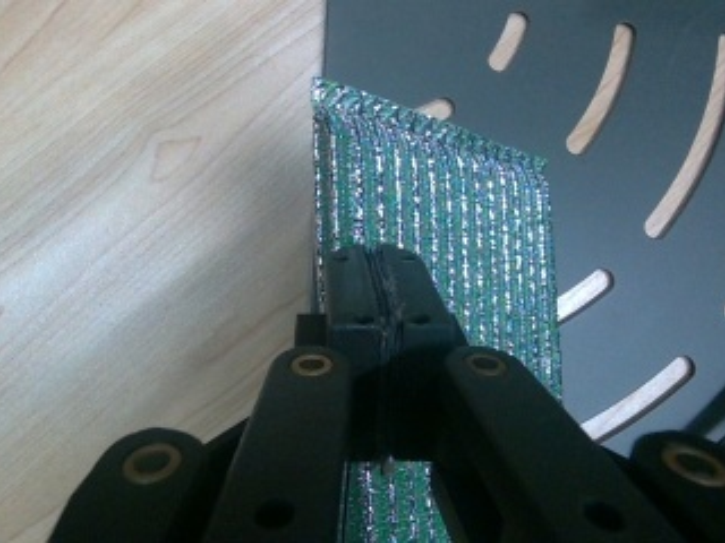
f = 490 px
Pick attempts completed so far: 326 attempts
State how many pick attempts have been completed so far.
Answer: So far, 326 pick attempts have been completed.
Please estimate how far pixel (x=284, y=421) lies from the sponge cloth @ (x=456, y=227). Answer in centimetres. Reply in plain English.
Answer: Close to 9.4 cm.
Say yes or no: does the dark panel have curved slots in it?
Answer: Yes, it does.
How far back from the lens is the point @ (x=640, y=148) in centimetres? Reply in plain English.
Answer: I'd say 18.3 cm.
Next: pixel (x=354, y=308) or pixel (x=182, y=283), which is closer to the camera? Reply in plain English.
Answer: Pixel (x=354, y=308) is closest.
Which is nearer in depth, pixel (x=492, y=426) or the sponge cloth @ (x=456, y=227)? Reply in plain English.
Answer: Closer: pixel (x=492, y=426)
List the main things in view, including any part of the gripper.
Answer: Black gripper, shiny striped cloth or pad, dark slotted panel, pale wooden surface
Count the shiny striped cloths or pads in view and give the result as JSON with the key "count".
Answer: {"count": 1}
